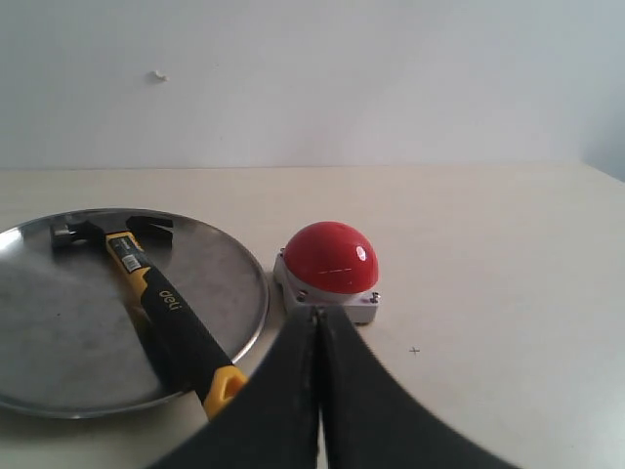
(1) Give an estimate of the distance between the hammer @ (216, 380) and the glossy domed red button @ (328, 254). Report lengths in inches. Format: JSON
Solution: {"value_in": 6.5}
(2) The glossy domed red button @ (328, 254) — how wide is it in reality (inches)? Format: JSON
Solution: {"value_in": 3.5}
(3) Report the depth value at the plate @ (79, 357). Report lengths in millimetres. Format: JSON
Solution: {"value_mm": 356}
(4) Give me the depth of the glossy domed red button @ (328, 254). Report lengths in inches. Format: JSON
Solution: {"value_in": 17.3}
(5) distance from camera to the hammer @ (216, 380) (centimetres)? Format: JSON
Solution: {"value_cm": 31.0}
